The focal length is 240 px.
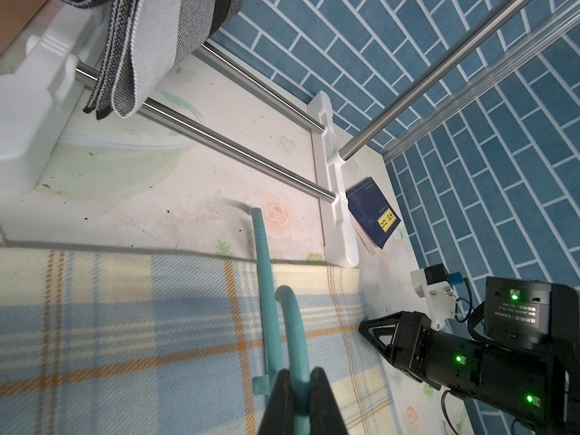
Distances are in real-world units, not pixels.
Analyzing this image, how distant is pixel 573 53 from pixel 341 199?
555 millimetres

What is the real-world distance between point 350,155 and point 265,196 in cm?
17.7

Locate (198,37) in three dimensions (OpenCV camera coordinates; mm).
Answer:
(-76, -141, 218)

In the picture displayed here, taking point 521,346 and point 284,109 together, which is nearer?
point 521,346

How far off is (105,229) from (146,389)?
0.433ft

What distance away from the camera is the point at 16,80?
20.0cm

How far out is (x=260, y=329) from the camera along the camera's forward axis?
25.3cm

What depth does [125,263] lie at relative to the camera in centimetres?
20.6

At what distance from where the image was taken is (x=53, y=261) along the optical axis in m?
0.181

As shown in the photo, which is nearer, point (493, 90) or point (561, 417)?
point (561, 417)

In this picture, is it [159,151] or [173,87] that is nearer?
[159,151]

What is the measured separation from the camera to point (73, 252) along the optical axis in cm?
18.9

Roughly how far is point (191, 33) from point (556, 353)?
1.251ft

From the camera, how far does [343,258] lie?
0.364m

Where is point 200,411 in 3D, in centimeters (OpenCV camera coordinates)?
(-7.2, 14.7, 19.4)

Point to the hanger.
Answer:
(268, 301)

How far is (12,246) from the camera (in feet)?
0.613

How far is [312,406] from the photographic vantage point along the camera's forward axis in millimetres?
70
